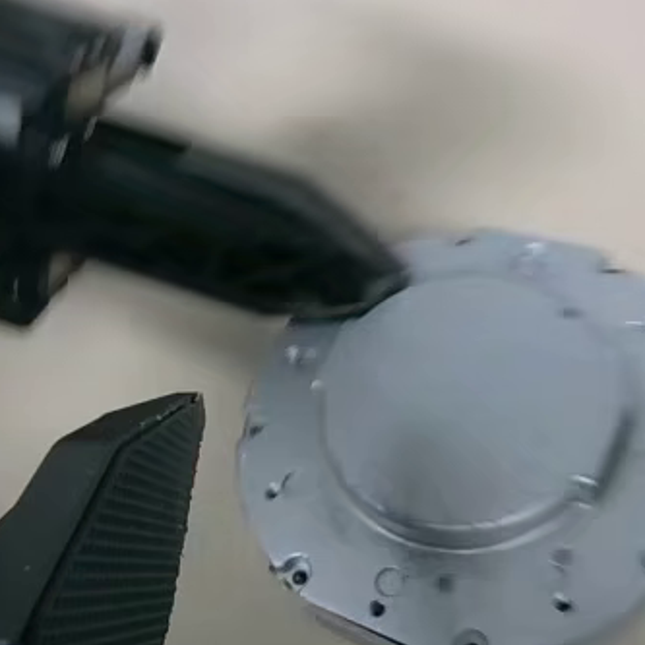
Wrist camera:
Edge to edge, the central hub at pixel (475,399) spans 5.7 cm.
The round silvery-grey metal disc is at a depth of 13.9 cm.
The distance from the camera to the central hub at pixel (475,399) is 14.5 cm.
